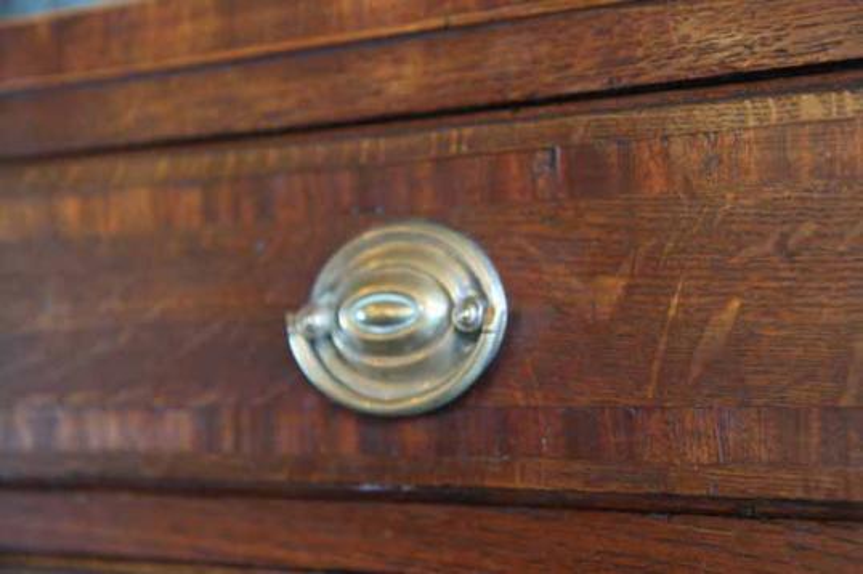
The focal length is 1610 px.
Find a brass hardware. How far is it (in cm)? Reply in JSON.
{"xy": [400, 319], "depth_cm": 45.5}
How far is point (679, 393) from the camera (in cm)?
44.2
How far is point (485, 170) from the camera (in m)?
0.47
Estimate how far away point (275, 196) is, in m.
0.49
